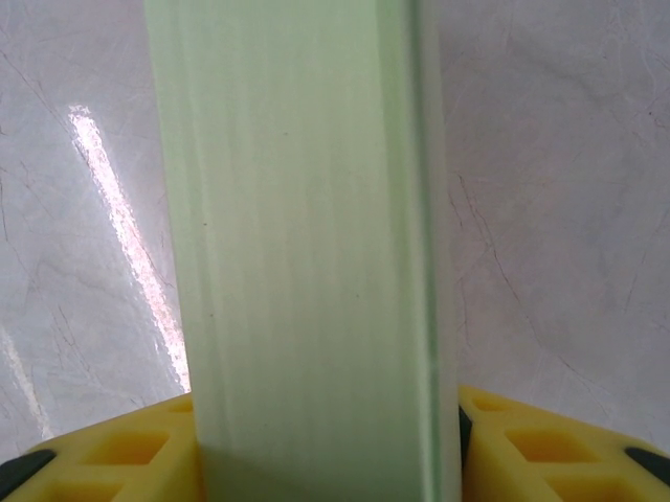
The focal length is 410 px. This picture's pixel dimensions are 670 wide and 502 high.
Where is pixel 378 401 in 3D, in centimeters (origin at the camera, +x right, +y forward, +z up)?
(0.7, 6.1, -2.2)

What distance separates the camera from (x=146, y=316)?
0.573 ft

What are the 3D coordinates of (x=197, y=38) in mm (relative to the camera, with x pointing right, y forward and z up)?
(-20, 61, 32)

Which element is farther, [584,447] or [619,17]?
[619,17]

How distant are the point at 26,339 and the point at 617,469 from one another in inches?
8.45

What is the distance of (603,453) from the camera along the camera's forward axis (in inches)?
2.40

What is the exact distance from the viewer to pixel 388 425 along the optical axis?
0.061m

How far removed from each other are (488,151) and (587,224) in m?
0.047

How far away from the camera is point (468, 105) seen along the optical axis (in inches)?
6.03

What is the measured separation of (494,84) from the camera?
0.497 ft

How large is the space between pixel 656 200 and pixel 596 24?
0.222 feet

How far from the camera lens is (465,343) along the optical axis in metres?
0.164

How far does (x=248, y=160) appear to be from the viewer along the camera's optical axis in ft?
0.201

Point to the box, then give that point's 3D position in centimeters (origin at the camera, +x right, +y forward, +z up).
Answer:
[304, 242], at (-0.4, 6.1, 0.2)

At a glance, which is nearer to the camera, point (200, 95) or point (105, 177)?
point (200, 95)

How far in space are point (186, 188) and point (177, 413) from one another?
0.137 feet

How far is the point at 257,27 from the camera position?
5.9cm
